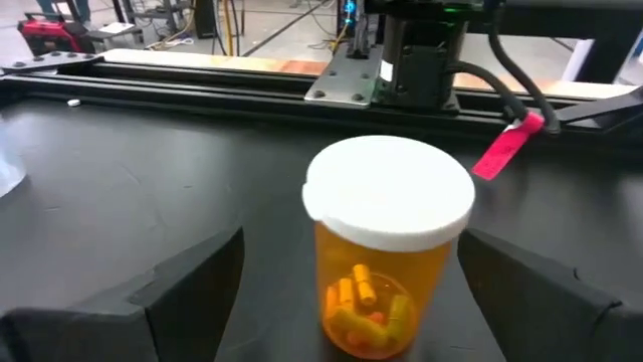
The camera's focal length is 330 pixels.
> Give the lateral move that would center the gripper on the red tag. [metres] Tell me briefly.
0.102 meters right, roughly.
> Give the lateral move that would center the gripper on the white cap located at (389, 190). [metres] Tell me briefly.
0.007 meters right, roughly.
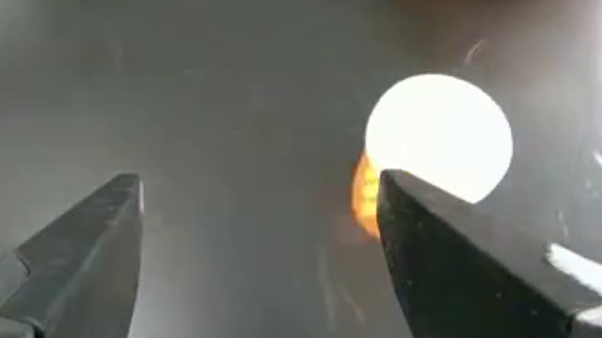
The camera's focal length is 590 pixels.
> Give the lateral move that would center the gripper on the white round cap located at (435, 129). [metres] Tell me briefly.
0.058 meters right, roughly.
